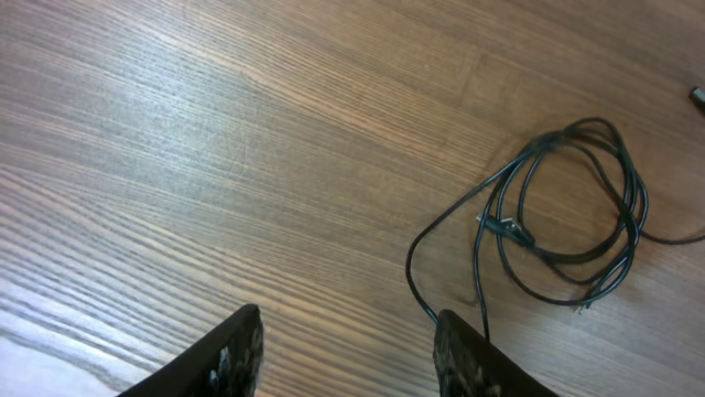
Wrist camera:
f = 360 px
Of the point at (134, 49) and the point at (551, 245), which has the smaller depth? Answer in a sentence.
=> Of the point at (134, 49) and the point at (551, 245), nearest the camera position is the point at (134, 49).
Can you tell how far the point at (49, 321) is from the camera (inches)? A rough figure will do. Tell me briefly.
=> The depth of the point at (49, 321) is 10 inches.
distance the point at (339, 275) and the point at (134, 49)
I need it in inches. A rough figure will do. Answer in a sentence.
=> In the real scene, the point at (339, 275) and the point at (134, 49) are separated by 9 inches, point to point.
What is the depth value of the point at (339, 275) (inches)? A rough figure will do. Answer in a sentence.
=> The camera is separated from the point at (339, 275) by 11 inches.
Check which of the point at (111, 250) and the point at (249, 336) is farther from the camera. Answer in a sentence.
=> Checking the point at (111, 250) against the point at (249, 336), the farther from the camera turns out to be the point at (111, 250).
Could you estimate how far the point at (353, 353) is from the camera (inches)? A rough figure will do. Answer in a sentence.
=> The camera sees the point at (353, 353) at a depth of 11 inches.
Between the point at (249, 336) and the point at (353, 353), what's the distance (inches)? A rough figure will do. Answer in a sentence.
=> Measured point to point, the point at (249, 336) and the point at (353, 353) are 8 inches apart.
